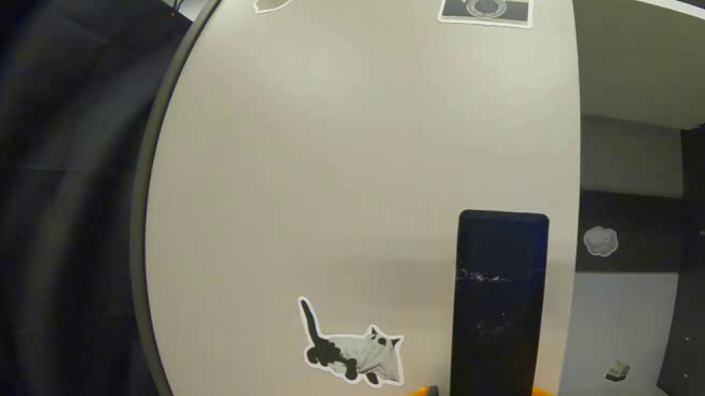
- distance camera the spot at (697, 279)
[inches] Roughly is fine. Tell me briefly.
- The spot at (697, 279) lies at roughly 10in from the camera.
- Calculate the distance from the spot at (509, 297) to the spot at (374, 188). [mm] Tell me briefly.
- Taking depth into account, the spot at (509, 297) and the spot at (374, 188) are 78mm apart.
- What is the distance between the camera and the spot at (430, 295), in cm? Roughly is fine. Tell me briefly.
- The spot at (430, 295) is at a depth of 14cm.
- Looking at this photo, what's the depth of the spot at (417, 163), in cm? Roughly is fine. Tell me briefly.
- The distance from the camera to the spot at (417, 163) is 15cm.
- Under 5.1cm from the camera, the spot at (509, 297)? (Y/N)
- N.
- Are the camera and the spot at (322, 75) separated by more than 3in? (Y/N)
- Y.
